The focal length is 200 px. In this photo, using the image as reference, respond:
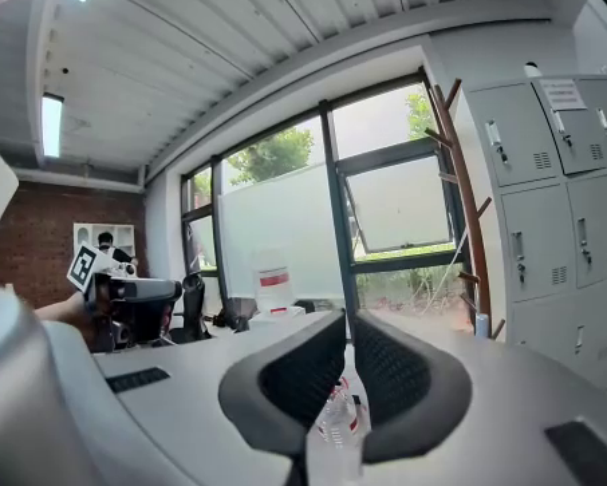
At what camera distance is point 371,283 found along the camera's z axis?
1710 millimetres

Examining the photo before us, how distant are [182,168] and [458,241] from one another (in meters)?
3.720

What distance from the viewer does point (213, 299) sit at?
2.994 meters

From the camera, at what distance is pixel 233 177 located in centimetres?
258.6

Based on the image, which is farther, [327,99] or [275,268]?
[327,99]

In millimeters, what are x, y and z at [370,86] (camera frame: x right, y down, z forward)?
(576, -1465, 1469)

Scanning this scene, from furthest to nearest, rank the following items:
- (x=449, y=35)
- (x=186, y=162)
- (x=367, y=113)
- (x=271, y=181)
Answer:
(x=186, y=162)
(x=271, y=181)
(x=367, y=113)
(x=449, y=35)

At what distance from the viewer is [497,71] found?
0.651 m

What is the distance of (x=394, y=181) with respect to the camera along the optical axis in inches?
60.19

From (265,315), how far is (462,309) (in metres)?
1.545

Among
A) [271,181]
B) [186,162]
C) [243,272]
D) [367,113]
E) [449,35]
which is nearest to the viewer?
[449,35]

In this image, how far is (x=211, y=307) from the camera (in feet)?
10.034

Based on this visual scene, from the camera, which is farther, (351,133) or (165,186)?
(165,186)

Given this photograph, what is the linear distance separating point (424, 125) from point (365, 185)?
0.750 meters

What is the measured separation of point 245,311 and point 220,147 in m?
2.133

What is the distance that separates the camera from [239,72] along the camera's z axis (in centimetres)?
160.7

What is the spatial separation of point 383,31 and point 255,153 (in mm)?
1881

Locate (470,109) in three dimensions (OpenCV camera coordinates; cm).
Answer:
(66.9, -53.8, 52.8)

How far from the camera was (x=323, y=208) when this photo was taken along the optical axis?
1.816 m

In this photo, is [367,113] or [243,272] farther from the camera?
[243,272]

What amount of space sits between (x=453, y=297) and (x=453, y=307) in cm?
8.4

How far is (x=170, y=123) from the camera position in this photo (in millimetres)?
2274

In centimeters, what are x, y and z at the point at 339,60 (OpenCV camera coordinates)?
(23.8, -153.7, 128.2)
